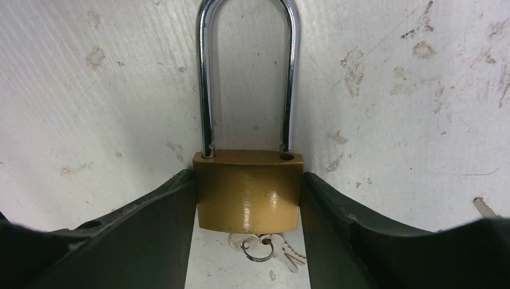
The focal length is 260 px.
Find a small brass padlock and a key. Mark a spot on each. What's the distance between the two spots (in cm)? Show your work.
Small brass padlock: at (248, 180), depth ≈ 13.3 cm
Key: at (250, 241), depth ≈ 17.2 cm
Difference in the image plane ≈ 4.6 cm
Depth difference = 17.2 - 13.3 = 3.9 cm
Total distance = √(difference in the image plane² + depth difference²) = √(4.6² + 3.9²) = 6.0 cm
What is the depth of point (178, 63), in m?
0.12
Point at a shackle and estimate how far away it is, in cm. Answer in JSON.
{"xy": [293, 20], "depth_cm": 11.5}
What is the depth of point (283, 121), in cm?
13.5
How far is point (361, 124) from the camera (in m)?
0.14
